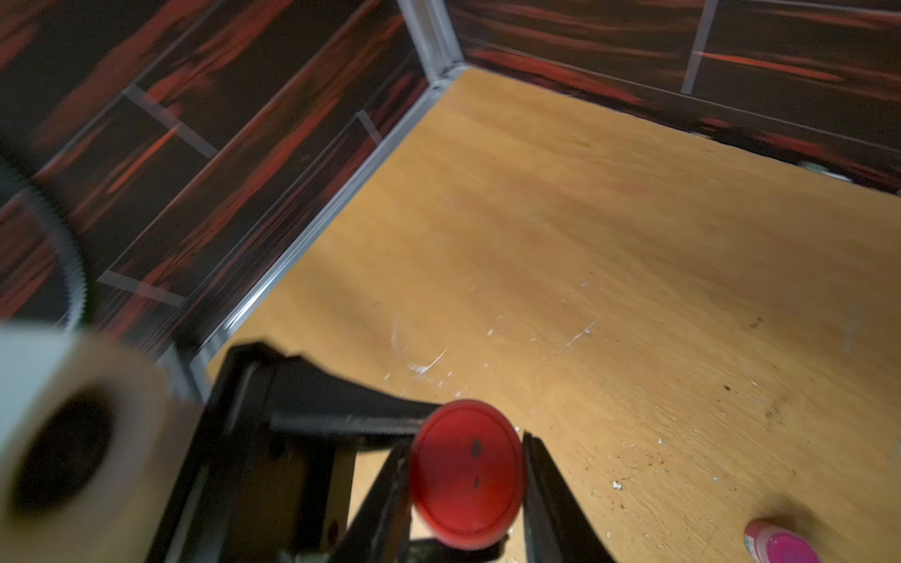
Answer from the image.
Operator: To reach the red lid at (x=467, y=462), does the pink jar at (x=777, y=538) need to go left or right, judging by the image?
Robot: Left.
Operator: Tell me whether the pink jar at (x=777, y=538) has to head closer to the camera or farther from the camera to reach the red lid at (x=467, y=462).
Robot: Closer.
